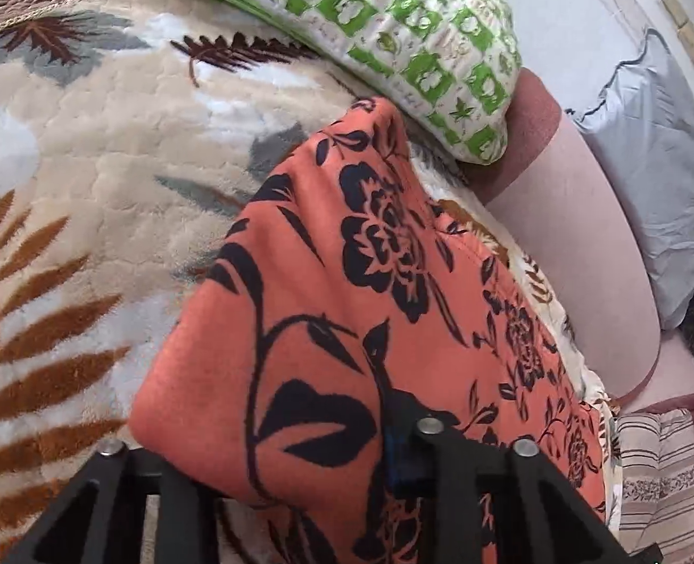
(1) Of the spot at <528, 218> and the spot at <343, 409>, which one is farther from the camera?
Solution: the spot at <528, 218>
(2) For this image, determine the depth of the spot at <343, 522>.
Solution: 69 millimeters
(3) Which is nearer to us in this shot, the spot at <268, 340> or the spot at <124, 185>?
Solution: the spot at <268, 340>
